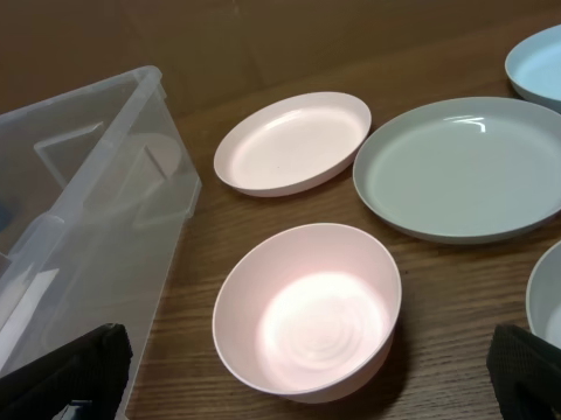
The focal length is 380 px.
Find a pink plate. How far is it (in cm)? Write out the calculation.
Pixel: (292, 145)
Edges: (219, 177), (369, 112)
Apparent size = √((369 - 219)² + (177 - 112)²) = 163 px
True size ≈ 18.6 cm
Distance from the camera = focal length · true size / apparent size = 380 · 18.6 / 163 = 43.4 cm
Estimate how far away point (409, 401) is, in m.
0.215
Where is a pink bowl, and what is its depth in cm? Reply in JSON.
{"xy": [309, 305], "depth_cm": 28.2}
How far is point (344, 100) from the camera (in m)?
0.470
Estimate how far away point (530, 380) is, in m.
0.078
